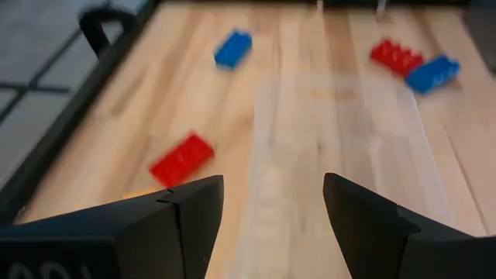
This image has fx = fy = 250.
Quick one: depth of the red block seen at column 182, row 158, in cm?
26.3
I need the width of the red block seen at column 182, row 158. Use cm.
3.4
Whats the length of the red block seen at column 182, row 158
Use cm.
6.2
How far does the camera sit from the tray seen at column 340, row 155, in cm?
27.9
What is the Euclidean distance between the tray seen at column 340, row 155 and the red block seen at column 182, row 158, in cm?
17.2
